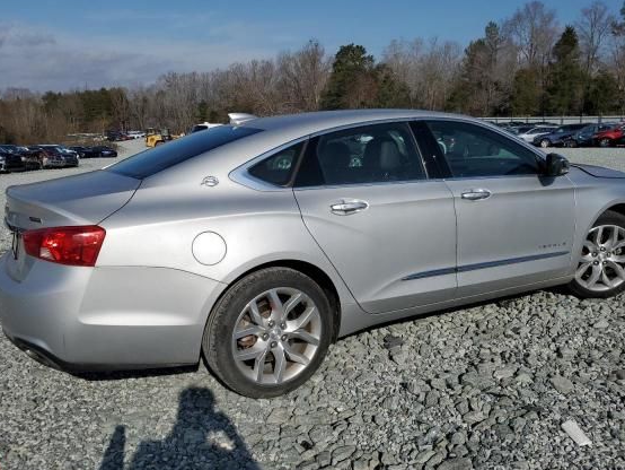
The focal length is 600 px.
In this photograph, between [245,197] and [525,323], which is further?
[525,323]

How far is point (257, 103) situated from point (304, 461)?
4478 centimetres

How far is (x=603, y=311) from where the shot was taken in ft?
15.1

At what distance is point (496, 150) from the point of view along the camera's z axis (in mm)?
4325

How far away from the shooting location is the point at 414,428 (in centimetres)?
310

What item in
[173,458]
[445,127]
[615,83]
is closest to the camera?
[173,458]

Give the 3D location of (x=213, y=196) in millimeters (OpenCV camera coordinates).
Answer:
(-535, -211, 3286)

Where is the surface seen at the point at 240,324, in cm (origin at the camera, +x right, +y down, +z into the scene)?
(-40, 50, 334)

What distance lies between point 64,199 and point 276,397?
62.9 inches

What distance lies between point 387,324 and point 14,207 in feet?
8.63

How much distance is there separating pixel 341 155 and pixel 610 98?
7533 centimetres

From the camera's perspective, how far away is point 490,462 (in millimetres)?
2786

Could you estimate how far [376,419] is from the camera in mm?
3199

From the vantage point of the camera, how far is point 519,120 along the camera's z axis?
71859 millimetres

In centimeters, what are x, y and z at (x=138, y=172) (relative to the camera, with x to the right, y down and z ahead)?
(-103, -37, 360)

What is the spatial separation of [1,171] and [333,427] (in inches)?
1259

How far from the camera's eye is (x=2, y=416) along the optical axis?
11.0 ft

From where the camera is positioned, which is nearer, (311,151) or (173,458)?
(173,458)

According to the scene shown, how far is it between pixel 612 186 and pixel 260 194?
296 cm

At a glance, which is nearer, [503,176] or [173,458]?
[173,458]

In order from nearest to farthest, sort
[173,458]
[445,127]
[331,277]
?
[173,458]
[331,277]
[445,127]

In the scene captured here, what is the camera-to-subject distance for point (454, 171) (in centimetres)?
405

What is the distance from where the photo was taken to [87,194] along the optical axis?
3.26m
